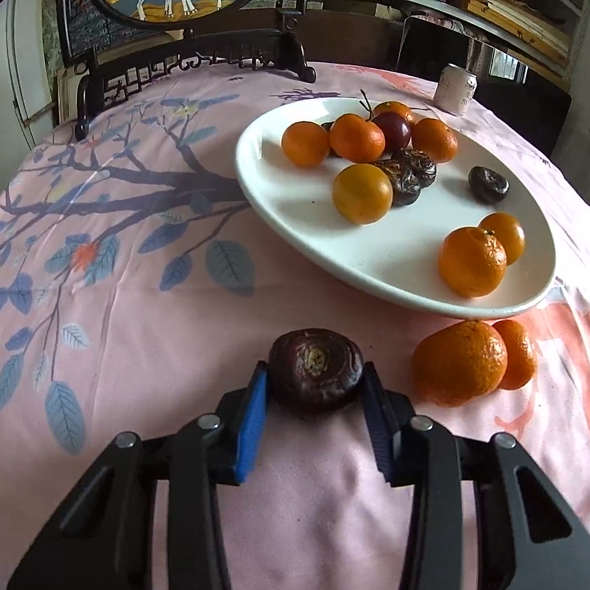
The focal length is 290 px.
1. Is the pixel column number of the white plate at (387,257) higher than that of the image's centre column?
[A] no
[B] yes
[B] yes
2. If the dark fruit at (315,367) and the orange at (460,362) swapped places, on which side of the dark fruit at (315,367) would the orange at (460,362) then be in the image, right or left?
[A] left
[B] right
[A] left
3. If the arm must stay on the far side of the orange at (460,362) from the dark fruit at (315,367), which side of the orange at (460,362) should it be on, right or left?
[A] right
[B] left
[A] right
